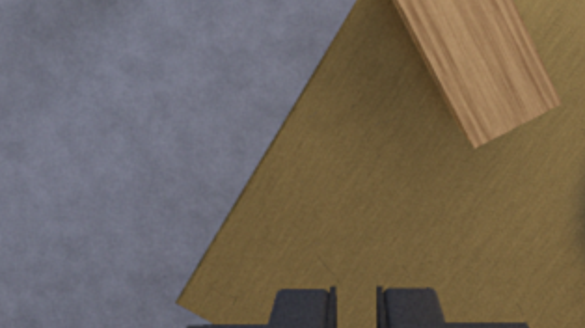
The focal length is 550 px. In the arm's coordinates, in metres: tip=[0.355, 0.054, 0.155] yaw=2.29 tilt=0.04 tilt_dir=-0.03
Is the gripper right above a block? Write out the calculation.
Block: pixel (468, 30)
Where the gripper would land: (364, 125)
Gap right in the picture ~ 0.051 m
Gap up in the picture ~ 0.057 m
Picture right, in the arm's axes = (cos(yaw), sin(yaw)) = (cos(2.29), sin(2.29)) = (-0.659, 0.752)
Picture up, in the arm's axes = (-sin(yaw), cos(yaw)) = (-0.752, -0.659)
Move = gap right * picture right + gap up * picture up = 0.051 * (-0.659, 0.752) + 0.057 * (-0.752, -0.659) = (-0.076, 0.001) m
Target = tip + move = (0.355, 0.054) + (-0.076, 0.001) = (0.279, 0.055) m
Distance to move = sqrt((-0.076)**2 + 0.001**2) = 0.076 m
Lined up (within 0.02 m)? 0.076 >= 0.02, so no
